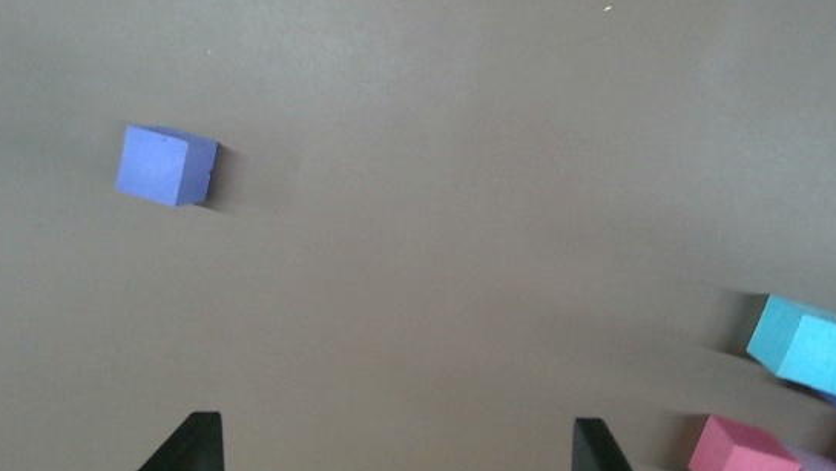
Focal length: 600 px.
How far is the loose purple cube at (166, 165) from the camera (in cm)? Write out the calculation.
Physical size: about 6.6 cm
Edge pixels: (159, 203), (173, 130)
Size in pixels = sqrt((173 - 159)^2 + (203 - 130)^2) = 74 px
Distance from the camera = focal length * physical size / size in pixels = 600 * 6.6 / 74 = 53.5 cm
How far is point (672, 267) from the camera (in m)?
0.553
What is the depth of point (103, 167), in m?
0.589
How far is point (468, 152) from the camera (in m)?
0.553
